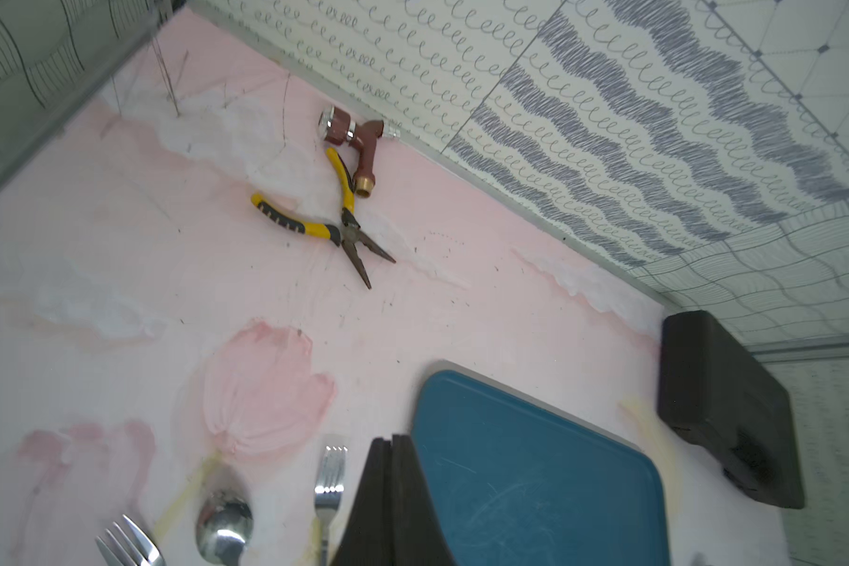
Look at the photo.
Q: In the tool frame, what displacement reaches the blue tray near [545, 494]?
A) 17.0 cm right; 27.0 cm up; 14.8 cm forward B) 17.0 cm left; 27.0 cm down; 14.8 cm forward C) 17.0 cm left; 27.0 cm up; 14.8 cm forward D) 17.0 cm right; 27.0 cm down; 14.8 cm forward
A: D
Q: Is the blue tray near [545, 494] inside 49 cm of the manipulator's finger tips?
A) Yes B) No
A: A
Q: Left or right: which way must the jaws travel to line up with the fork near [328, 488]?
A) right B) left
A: B
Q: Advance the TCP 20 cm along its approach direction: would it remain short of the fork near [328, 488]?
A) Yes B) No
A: B
